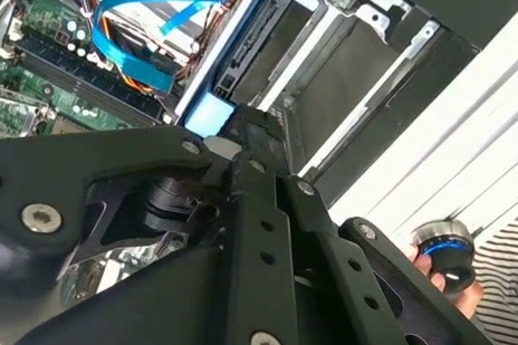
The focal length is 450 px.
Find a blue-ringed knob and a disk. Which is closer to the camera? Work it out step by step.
Blue-ringed knob: at (445, 255), depth ≈ 45.9 cm
Disk: at (242, 49), depth ≈ 23.5 cm
Comparison: 23.5 < 45.9
Closer to the camera: disk
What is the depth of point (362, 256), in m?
0.100
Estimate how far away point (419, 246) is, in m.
0.477
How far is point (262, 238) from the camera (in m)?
0.088
